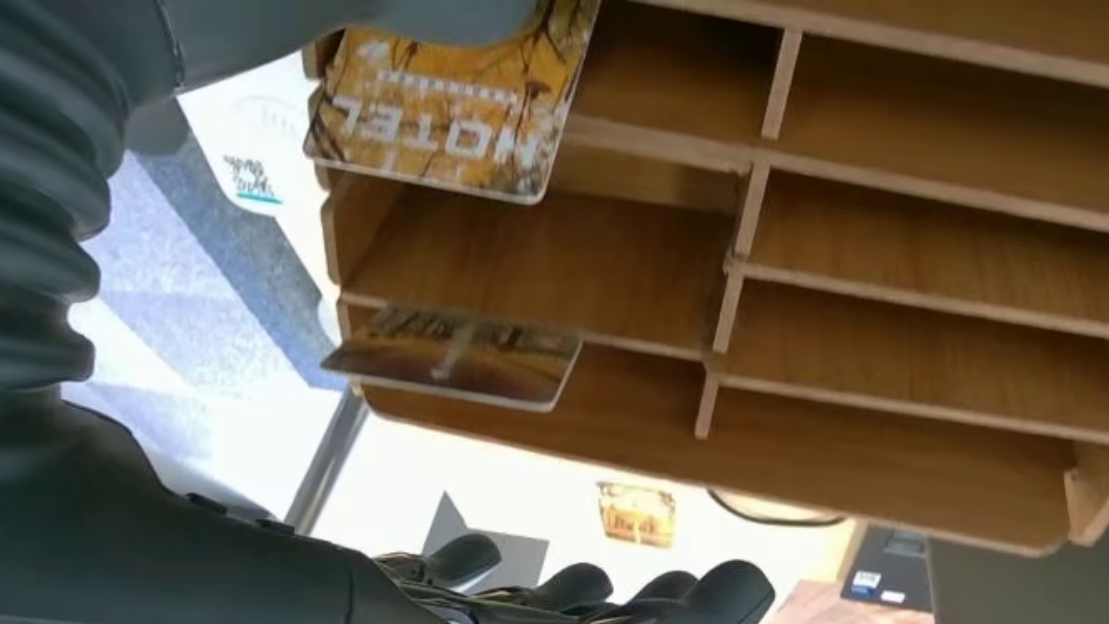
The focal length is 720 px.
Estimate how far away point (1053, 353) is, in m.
0.178
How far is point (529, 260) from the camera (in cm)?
19.7
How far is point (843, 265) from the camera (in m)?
0.161
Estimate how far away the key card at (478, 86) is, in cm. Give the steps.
Real span ≈ 5.3 cm
Edges: (330, 58), (570, 104)
Span in pixels = √((570 - 330)² + (104 - 58)²) = 244 px
Depth = focal length · real span / span in pixels = 720 · 5.3 / 244 = 15.6 cm
